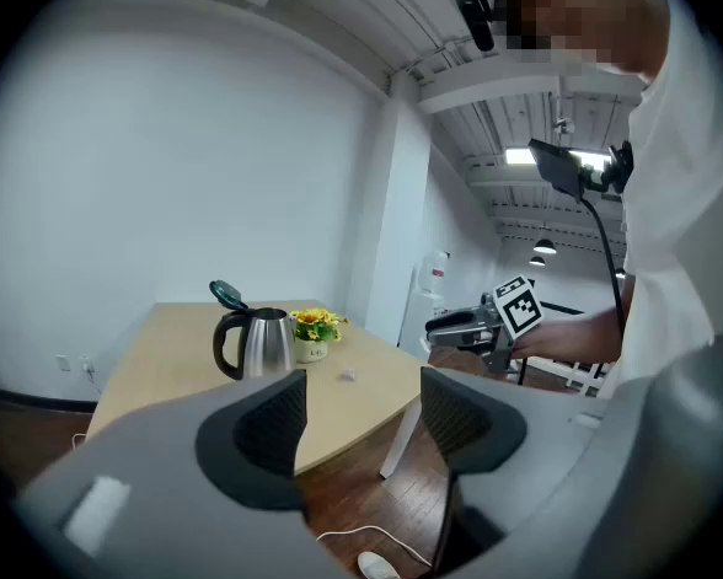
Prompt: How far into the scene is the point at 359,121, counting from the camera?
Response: 3.9ft.

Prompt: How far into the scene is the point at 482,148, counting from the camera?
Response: 6.5ft.

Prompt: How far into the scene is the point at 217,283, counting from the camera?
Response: 1.1ft.

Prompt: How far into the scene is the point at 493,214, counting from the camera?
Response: 12.3ft.

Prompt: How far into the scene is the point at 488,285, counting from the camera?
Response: 15.3ft.

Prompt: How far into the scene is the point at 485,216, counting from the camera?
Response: 11.6ft.

